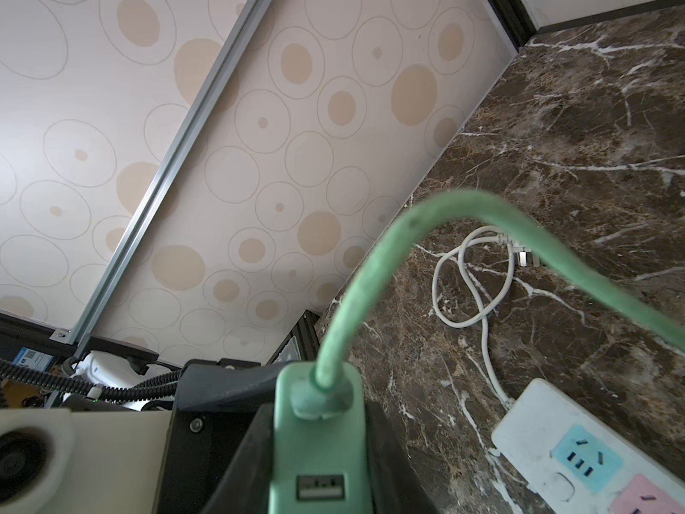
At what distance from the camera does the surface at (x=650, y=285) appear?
29.6 centimetres

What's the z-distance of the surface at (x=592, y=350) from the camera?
30.5 centimetres

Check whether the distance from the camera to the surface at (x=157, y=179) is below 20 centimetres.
No

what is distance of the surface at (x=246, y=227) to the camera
60.2 centimetres

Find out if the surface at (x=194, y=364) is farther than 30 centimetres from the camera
No

